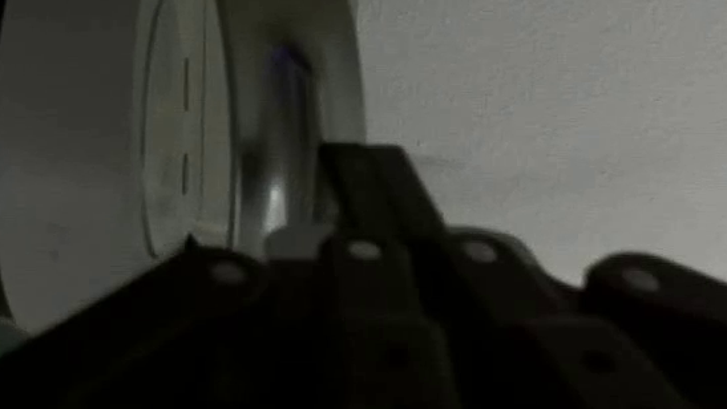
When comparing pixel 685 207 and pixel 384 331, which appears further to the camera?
pixel 685 207

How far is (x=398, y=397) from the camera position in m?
0.095

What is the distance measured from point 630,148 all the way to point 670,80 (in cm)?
5.0

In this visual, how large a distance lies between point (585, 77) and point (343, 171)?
52.3 cm

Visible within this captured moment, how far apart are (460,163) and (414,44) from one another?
9.0cm

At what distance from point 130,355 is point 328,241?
0.038 m

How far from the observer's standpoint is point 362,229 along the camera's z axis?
13.8 centimetres

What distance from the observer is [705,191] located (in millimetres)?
649

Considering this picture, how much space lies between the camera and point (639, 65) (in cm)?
64.0

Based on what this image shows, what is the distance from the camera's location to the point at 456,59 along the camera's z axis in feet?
2.236

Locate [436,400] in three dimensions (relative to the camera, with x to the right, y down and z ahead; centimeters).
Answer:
(0.6, 1.8, 9.5)

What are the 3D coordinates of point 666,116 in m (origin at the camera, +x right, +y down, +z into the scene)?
(0.185, -0.057, 0.644)

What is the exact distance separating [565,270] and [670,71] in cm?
15.2

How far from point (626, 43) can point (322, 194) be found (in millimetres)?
519

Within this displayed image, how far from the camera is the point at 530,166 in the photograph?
685mm

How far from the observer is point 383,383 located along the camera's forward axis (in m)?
0.097

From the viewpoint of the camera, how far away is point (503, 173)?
27.30 inches

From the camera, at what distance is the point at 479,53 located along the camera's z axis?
0.675 metres

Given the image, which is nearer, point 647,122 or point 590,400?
point 590,400

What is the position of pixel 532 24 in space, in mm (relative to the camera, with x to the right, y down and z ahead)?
(108, -119, 657)
